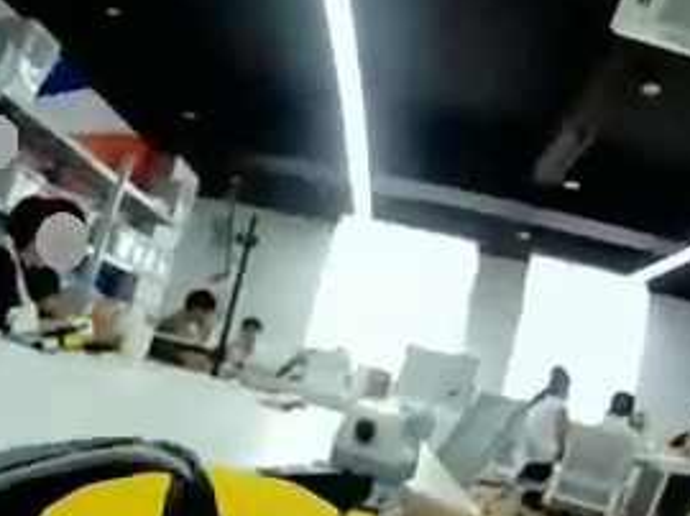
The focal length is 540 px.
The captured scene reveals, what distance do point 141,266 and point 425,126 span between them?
268.5 centimetres

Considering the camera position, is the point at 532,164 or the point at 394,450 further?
the point at 532,164

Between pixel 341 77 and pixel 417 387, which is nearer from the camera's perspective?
pixel 341 77

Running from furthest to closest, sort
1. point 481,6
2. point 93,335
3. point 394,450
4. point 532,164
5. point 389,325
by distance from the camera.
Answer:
1. point 389,325
2. point 532,164
3. point 481,6
4. point 93,335
5. point 394,450

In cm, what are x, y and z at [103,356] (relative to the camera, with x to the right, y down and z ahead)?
(-71.2, 30.5, 149.7)

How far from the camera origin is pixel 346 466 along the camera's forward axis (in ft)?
1.512

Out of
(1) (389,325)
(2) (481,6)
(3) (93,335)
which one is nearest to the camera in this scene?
(3) (93,335)

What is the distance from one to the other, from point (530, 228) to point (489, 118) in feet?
7.500

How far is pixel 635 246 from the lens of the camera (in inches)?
216.48

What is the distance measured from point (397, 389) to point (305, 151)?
255.0cm

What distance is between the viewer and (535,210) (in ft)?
18.076

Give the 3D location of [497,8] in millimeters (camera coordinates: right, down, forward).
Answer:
(943, -1353, 2780)

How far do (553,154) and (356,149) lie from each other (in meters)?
1.714

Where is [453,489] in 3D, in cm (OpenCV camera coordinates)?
(22.2, 41.7, 93.0)

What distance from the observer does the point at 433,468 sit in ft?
3.723

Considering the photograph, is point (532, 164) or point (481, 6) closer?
point (481, 6)

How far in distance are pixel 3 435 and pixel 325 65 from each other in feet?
11.489

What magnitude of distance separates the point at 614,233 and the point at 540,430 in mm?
2317

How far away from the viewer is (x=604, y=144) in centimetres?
395.0

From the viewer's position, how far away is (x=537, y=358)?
588.7 cm

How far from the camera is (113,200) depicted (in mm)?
3617

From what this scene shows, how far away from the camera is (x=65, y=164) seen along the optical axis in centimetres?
353.4

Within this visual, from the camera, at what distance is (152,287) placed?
4982 millimetres
